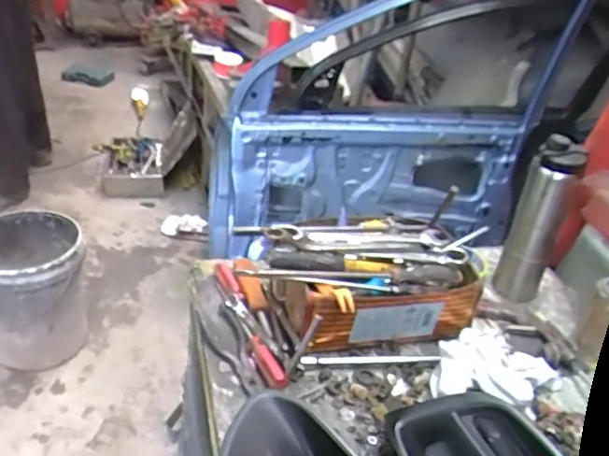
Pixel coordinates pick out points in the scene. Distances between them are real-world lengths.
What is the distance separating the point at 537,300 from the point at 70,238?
1.325 metres

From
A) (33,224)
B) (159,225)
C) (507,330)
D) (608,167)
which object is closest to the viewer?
(507,330)

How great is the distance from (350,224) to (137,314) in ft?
3.953

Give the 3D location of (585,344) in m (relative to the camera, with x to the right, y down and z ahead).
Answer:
(0.385, 0.159, 0.785)

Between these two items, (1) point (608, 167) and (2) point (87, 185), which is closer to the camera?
(1) point (608, 167)

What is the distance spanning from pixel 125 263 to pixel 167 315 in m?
0.346

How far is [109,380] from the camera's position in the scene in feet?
5.187

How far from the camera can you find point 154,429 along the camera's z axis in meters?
1.473

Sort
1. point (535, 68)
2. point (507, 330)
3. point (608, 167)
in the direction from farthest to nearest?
1. point (535, 68)
2. point (608, 167)
3. point (507, 330)

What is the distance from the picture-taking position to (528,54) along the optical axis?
2033mm

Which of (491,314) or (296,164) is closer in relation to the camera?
(491,314)

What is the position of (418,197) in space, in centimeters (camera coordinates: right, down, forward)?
(34.7, -9.2, 173.9)

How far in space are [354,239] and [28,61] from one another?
1808 millimetres

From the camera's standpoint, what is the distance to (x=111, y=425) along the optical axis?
1.465 m

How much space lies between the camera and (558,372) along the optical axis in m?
0.743

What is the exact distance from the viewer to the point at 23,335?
4.829 ft

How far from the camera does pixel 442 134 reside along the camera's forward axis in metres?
1.701

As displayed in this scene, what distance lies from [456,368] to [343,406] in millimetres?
142

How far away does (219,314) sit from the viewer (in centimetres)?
78.2

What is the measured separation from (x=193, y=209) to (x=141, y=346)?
0.719 meters

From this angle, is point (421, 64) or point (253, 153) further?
point (421, 64)

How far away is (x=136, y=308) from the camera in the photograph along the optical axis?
72.60 inches

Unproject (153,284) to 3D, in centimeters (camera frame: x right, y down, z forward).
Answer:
(-51.3, 19.2, 194.9)
